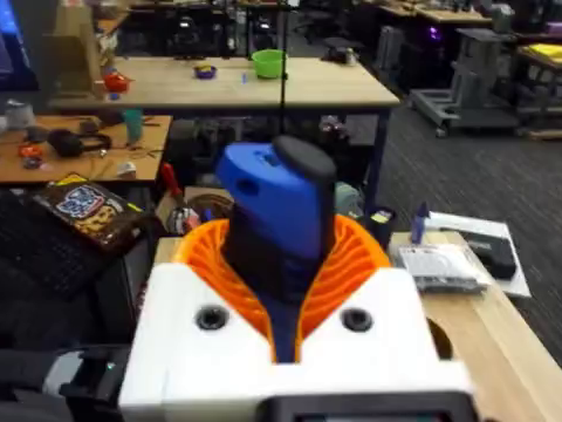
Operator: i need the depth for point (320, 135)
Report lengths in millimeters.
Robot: 2902 mm
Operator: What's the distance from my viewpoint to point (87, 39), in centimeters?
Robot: 217.4 cm
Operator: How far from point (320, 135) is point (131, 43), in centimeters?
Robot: 333.7 cm
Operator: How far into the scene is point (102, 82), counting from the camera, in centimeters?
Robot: 219.9 cm
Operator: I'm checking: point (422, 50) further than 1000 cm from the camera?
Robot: No
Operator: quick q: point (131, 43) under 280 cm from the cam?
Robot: No
